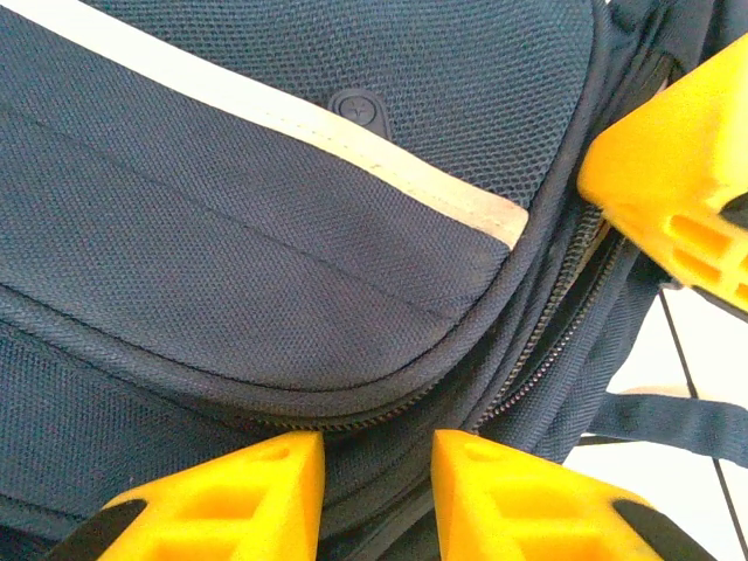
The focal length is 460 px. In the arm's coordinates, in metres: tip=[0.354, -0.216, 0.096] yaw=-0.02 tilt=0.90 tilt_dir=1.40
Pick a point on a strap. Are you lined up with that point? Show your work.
Strap: pixel (705, 427)
Spot straight below the gripper: (370, 454)
Error right in the picture ≈ 0.161 m
Error up in the picture ≈ 0.018 m
Picture right, in the arm's axes = (cos(yaw), sin(yaw)) = (cos(-0.02), sin(-0.02)) = (1.000, -0.020)
Picture up, in the arm's axes = (-sin(yaw), cos(yaw)) = (0.020, 1.000)
Move = error right × picture right + error up × picture up = 0.161 × (1.000, -0.020) + 0.018 × (0.020, 1.000) = (0.161, 0.015) m
Target = tip + move = (0.354, -0.216) + (0.161, 0.015) = (0.515, -0.201) m
Distance to move = √(0.161² + 0.015²) = 0.162 m
Lined up (within 0.02 m)? 0.162 ≥ 0.02, so no
